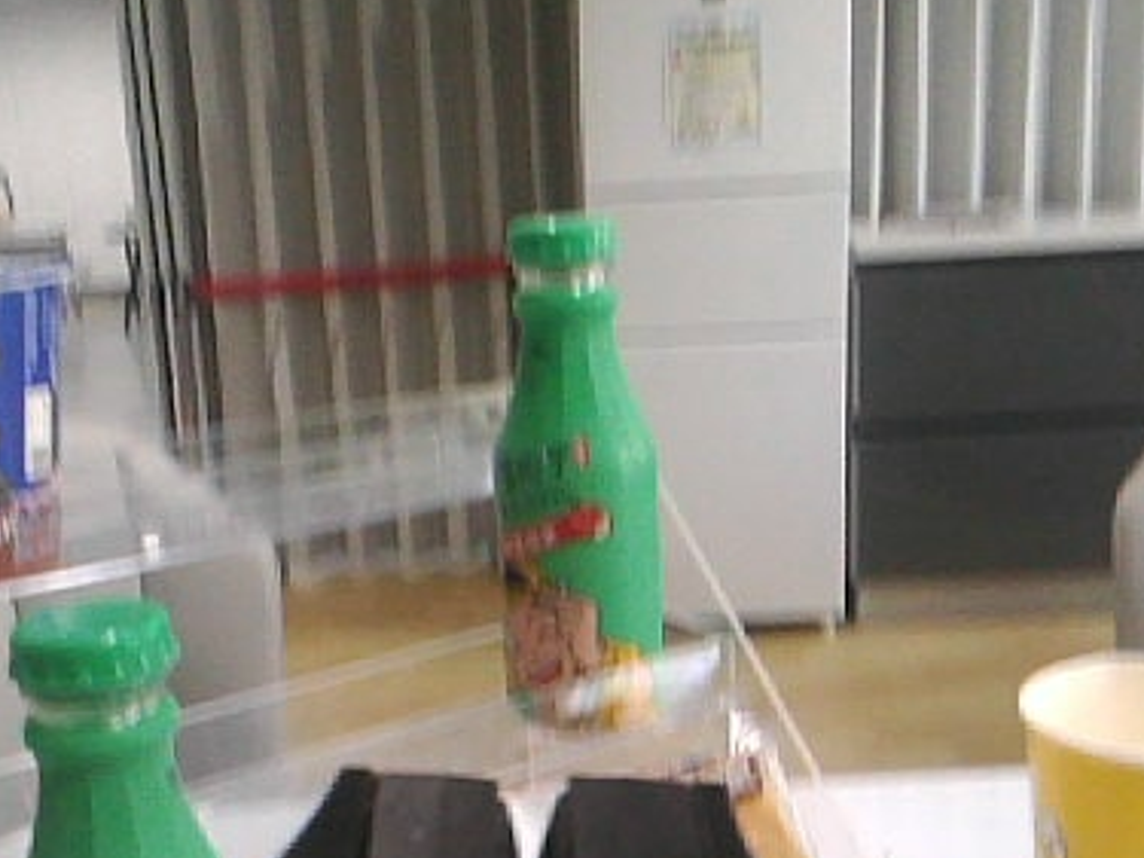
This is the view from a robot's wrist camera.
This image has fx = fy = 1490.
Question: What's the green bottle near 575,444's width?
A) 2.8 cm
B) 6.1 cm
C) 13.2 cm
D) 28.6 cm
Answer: B) 6.1 cm

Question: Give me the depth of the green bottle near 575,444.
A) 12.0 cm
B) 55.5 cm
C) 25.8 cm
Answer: B) 55.5 cm

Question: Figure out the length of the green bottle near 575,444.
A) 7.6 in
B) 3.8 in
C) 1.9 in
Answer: A) 7.6 in

